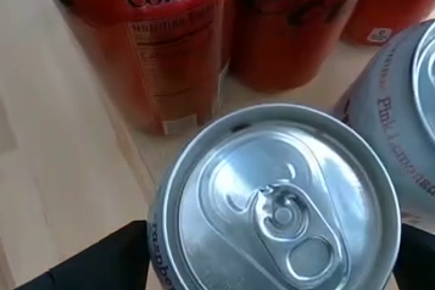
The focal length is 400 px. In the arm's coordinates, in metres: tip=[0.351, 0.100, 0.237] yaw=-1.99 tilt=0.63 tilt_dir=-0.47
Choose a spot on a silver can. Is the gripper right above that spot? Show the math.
Silver can: at (274, 227)
Going straight down, the gripper lands at: (281, 236)
Error right in the picture ≈ -0.004 m
Error up in the picture ≈ 0.000 m
Picture right, in the arm's axes = (cos(yaw), sin(yaw)) = (cos(-1.99), sin(-1.99)) = (-0.407, -0.913)
Picture up, in the arm's axes = (-sin(yaw), cos(yaw)) = (0.913, -0.407)
Move = error right × picture right + error up × picture up = -0.004 × (-0.407, -0.913) + 0.000 × (0.913, -0.407) = (0.002, 0.004) m
New position = tip + move = (0.351, 0.100) + (0.002, 0.004) = (0.353, 0.104) m
Distance to move = √(0.002² + 0.004²) = 0.004 m
Lined up (within 0.02 m)? 0.004 < 0.02, so yes
